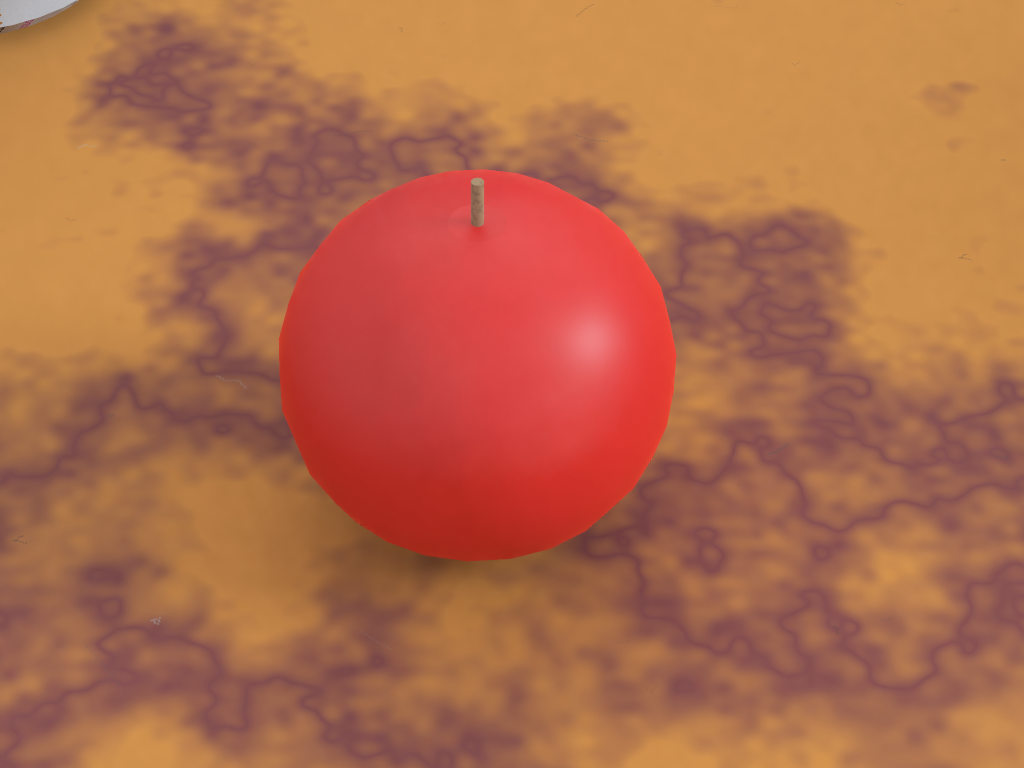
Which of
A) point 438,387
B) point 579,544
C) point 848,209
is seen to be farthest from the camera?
point 848,209

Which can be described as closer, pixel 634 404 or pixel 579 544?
pixel 634 404

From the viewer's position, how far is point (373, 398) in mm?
479

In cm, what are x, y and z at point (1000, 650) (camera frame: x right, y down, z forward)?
(9.9, 5.4, 50.8)

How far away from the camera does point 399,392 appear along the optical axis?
1.563 feet

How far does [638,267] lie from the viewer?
50.0 centimetres

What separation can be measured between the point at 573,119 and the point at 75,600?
197 mm

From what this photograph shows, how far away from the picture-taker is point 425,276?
1.574ft

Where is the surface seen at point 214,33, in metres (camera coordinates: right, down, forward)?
(-0.079, -0.093, 0.665)

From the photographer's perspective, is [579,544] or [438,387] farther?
[579,544]

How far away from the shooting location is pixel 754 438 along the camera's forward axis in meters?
0.55

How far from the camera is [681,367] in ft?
1.87

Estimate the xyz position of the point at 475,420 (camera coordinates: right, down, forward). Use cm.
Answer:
(-0.7, 0.7, 47.5)

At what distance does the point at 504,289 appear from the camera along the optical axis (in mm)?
478

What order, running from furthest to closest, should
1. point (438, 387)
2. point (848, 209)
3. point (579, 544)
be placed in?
point (848, 209)
point (579, 544)
point (438, 387)

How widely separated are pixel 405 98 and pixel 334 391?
0.18 m

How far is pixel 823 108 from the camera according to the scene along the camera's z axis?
643 mm

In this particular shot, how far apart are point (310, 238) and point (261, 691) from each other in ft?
0.47

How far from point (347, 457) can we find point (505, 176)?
0.220ft

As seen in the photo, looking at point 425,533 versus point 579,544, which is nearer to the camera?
point 425,533

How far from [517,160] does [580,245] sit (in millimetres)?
139

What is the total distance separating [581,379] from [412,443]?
3.5cm

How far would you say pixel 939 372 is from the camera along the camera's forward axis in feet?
1.87
